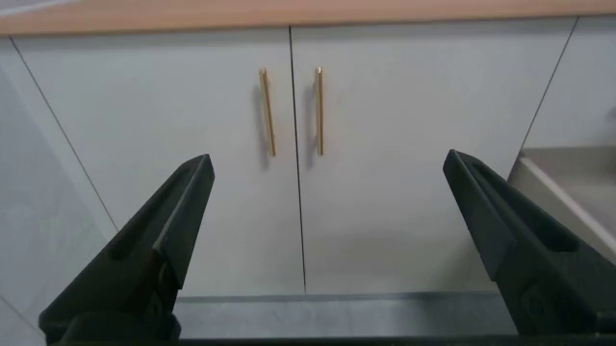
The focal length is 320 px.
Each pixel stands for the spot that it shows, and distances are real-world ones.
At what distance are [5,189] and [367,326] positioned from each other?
86.8cm

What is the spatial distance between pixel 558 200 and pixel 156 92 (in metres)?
0.683

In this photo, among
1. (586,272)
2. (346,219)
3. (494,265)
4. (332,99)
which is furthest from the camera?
(346,219)

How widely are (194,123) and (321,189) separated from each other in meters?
0.267

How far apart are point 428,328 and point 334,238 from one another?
0.441 metres

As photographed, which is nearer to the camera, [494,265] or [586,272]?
[586,272]

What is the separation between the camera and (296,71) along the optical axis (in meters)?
0.474

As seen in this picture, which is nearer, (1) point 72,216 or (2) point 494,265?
(2) point 494,265

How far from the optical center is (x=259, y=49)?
1.480 ft

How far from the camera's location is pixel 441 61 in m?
0.471

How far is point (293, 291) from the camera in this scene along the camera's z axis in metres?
0.856

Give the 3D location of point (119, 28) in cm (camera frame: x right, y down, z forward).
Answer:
(-25.6, -20.2, 42.3)

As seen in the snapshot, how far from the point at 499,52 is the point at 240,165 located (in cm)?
45.9

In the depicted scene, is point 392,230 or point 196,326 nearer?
point 392,230

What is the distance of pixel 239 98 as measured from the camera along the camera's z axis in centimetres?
49.8

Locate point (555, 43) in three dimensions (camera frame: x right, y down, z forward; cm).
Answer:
(37.0, -19.8, 46.2)

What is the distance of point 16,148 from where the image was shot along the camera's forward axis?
47.6 centimetres

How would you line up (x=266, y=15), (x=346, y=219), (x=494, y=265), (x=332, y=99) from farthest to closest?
(x=346, y=219)
(x=332, y=99)
(x=266, y=15)
(x=494, y=265)

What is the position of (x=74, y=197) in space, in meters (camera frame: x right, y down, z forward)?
(-0.447, 0.041, 0.595)

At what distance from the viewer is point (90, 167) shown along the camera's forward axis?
566 millimetres

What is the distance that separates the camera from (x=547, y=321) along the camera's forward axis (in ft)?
0.239

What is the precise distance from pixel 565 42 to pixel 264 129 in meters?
0.480

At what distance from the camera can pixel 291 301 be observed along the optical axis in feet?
3.151
